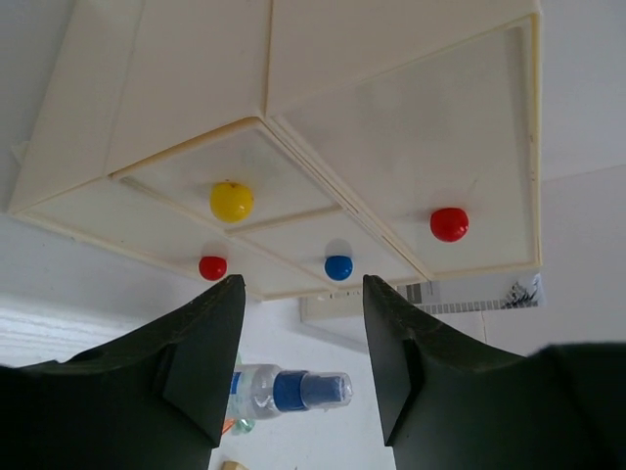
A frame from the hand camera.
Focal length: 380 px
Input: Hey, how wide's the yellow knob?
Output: The yellow knob: about 1.9 centimetres.
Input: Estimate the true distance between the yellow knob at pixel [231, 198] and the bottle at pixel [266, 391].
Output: About 11.9 centimetres.
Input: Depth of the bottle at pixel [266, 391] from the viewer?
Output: That's 22.1 centimetres.
